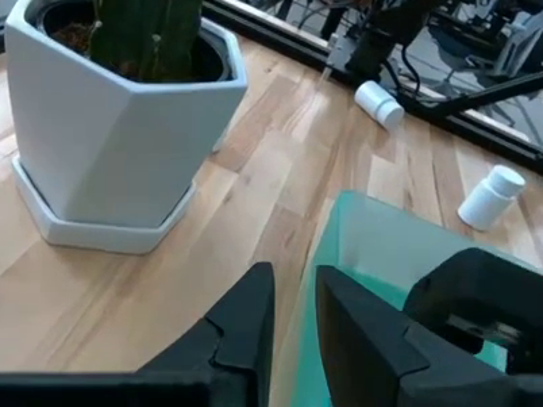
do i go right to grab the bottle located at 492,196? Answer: yes
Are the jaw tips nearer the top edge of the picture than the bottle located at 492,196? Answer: No.
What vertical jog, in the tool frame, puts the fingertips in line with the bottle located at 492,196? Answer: Move 0.092m down.
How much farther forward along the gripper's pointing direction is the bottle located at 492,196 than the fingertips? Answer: Around 0.359m forward.
